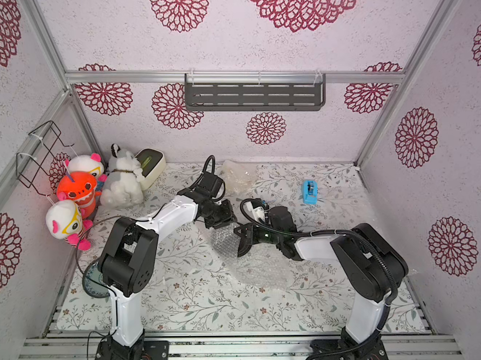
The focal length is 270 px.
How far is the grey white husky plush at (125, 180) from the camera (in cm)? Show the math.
Edges: (119, 207), (131, 153)
Actual size ≈ 20.8 cm
Size in pixels = √((131 − 119)² + (207 − 153)²) = 55 px
Depth = focal length × actual size / size in pixels = 270 × 20.8 / 55 = 102.1 cm
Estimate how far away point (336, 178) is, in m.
1.19
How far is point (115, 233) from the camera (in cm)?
52.9
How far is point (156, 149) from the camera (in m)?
1.20
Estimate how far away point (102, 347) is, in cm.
76.8
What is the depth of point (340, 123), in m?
1.13
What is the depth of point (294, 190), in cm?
114.7
